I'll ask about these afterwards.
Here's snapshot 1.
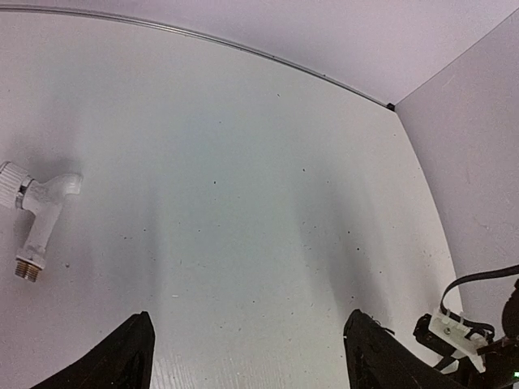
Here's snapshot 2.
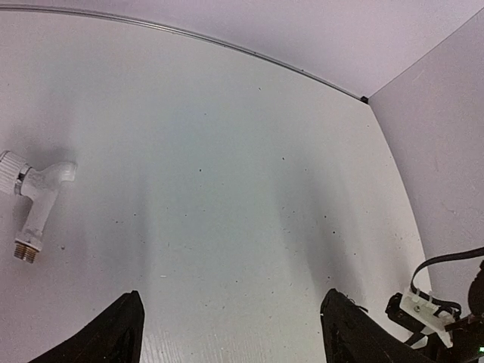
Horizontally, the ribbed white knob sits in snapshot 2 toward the left.
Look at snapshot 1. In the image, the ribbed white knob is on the left.
